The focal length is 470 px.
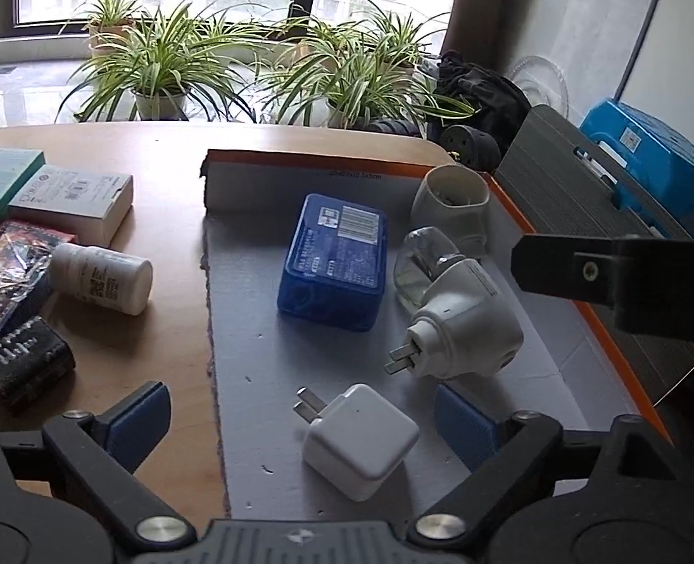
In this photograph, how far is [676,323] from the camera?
7.8cm

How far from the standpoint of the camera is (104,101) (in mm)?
981

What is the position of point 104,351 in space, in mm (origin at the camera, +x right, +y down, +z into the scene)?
(-126, 37, 222)

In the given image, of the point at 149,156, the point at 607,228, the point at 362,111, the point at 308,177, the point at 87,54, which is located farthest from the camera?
the point at 87,54

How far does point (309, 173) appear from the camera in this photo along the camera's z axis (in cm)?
32.5

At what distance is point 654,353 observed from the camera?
602mm

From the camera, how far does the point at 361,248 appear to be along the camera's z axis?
27.9cm

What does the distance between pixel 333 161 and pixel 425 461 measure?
0.21 m

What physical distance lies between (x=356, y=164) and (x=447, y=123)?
1.03m

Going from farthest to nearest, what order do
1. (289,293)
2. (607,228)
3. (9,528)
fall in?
(607,228), (289,293), (9,528)

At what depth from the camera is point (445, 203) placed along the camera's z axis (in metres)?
0.33

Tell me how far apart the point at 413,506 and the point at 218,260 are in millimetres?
186

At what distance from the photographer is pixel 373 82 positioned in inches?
47.39

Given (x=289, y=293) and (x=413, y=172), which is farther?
(x=413, y=172)

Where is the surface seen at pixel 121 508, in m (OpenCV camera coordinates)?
(-0.034, 0.036, 0.061)

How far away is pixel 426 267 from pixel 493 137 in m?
1.03

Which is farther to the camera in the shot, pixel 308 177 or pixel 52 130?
pixel 52 130

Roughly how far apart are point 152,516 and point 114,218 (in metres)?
0.26

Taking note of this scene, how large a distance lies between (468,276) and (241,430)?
0.469 ft

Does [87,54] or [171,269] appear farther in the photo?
[87,54]

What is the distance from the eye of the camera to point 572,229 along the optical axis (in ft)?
2.52

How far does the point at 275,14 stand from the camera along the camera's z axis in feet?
5.34

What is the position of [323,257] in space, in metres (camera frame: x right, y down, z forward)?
(-0.013, -0.014, 0.266)
